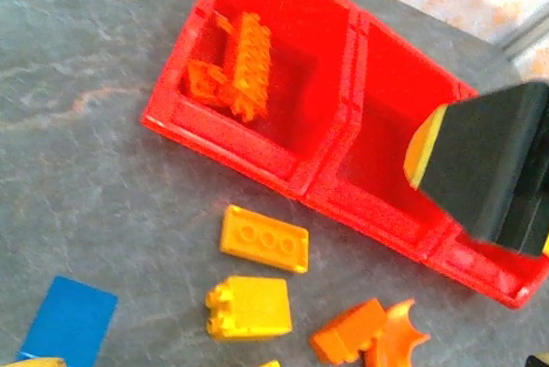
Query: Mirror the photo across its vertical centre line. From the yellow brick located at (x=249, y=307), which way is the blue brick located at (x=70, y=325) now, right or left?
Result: right
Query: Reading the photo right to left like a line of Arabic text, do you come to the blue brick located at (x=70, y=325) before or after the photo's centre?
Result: after
